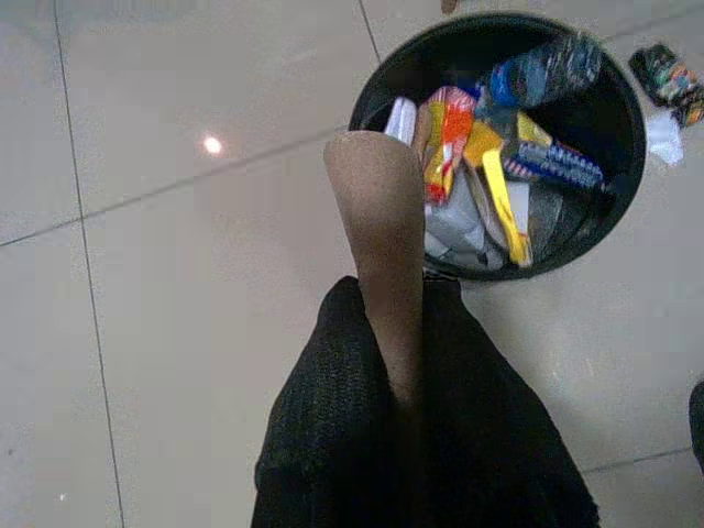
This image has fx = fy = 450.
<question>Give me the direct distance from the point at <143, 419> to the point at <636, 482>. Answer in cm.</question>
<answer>66.5 centimetres.</answer>
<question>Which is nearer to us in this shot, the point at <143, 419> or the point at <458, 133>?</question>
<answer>The point at <458, 133>.</answer>
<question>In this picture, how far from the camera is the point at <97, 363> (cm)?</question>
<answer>68.3 centimetres.</answer>
